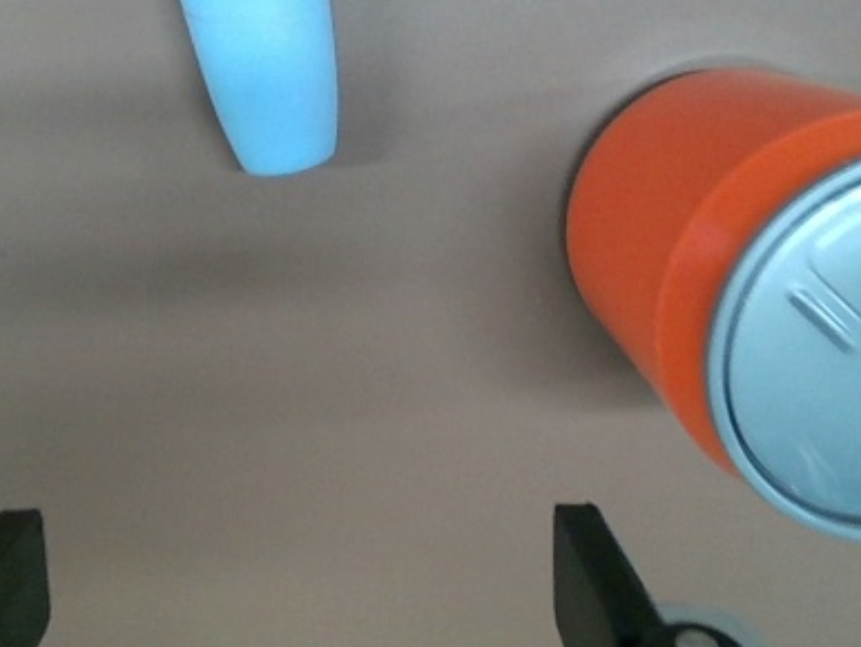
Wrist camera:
**Question:** For someone facing the lens head-on, which arm, right or left, could reach the cup without crossing their body?
**Answer:** right

**Question:** Measuring x from the photo's centre, increasing to the right, is the cup's horizontal error negative or positive?
**Answer:** negative

